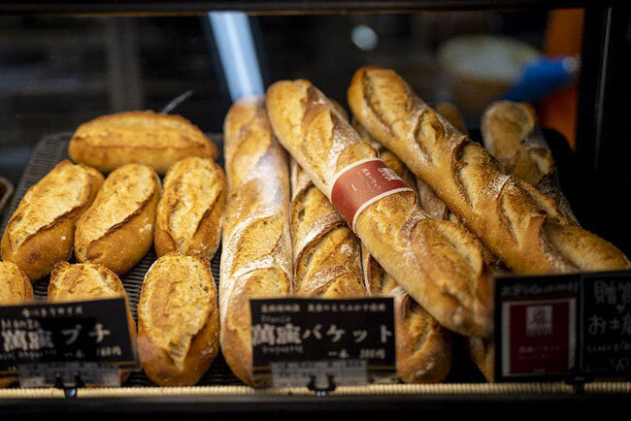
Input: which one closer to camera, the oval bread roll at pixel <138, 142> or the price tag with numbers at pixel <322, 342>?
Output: the price tag with numbers
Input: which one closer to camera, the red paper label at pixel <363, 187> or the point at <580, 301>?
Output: the point at <580, 301>
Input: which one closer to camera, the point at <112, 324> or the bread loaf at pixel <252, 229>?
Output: the point at <112, 324>
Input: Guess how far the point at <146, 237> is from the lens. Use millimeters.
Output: 1046 millimeters
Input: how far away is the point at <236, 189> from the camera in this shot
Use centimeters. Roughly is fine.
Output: 110 centimeters
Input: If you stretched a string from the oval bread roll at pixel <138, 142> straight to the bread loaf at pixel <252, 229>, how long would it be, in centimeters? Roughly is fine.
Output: 21 centimeters
